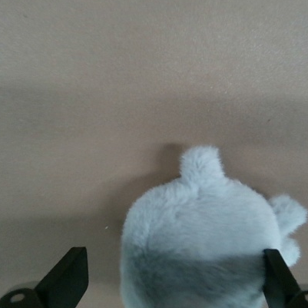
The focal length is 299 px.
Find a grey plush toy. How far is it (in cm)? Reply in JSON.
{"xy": [203, 254], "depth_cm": 14.2}
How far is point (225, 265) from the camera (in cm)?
14.1
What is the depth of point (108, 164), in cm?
17.2
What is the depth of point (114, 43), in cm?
15.8
